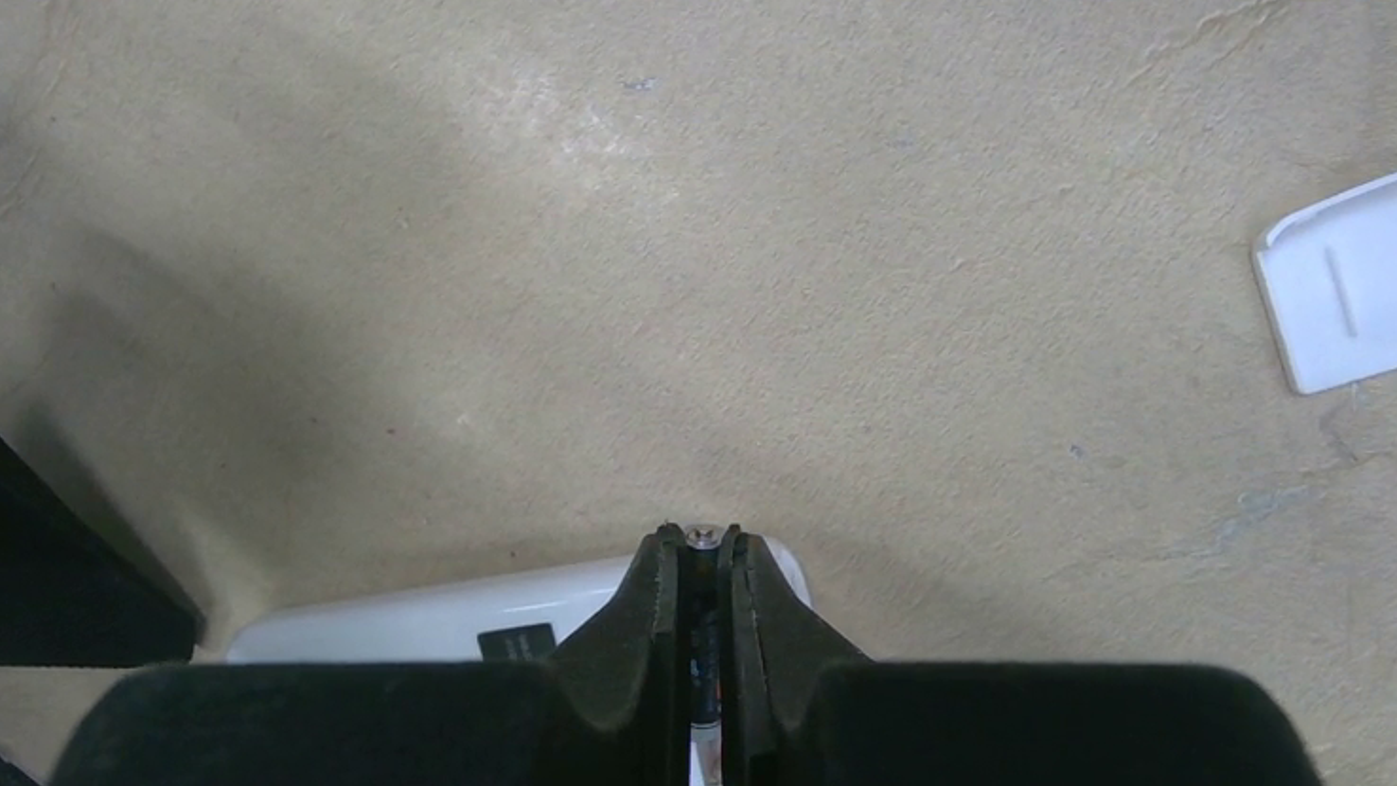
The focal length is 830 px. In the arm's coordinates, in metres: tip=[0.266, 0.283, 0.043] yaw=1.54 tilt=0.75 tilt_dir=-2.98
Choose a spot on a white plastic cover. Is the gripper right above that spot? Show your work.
White plastic cover: pixel (1380, 266)
Going straight down, the gripper lands at: (734, 502)
Error right in the picture ≈ 0.123 m
Error up in the picture ≈ 0.050 m
Picture right, in the arm's axes = (cos(yaw), sin(yaw)) = (cos(1.54), sin(1.54)) = (0.031, 1.000)
Picture up, in the arm's axes = (-sin(yaw), cos(yaw)) = (-1.000, 0.031)
Move = error right · picture right + error up · picture up = 0.123 · (0.031, 1.000) + 0.050 · (-1.000, 0.031) = (-0.046, 0.125) m
Target = tip + move = (0.266, 0.283) + (-0.046, 0.125) = (0.220, 0.408) m
Length of the move = √((-0.046)² + 0.125²) = 0.133 m
Lined up (within 0.02 m)? 0.133 ≥ 0.02, so no
